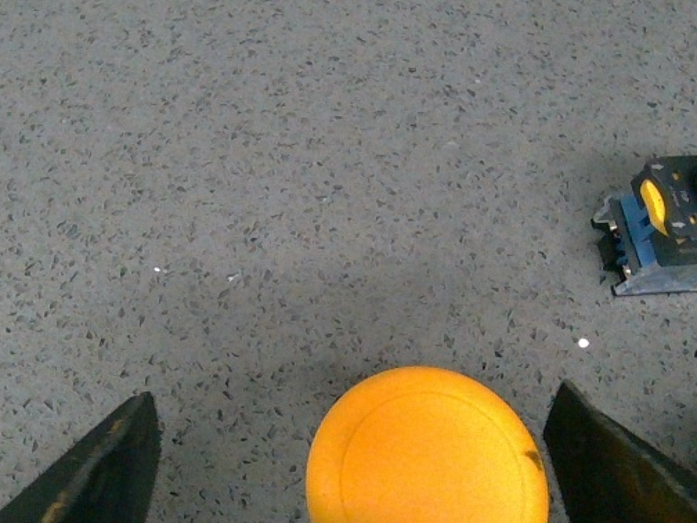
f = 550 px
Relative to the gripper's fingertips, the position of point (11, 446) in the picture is lower.
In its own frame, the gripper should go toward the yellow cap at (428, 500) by 0.010 metres to the right and 0.001 metres down.
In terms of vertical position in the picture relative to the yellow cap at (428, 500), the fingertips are further up.
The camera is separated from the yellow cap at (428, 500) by 0.082 metres.
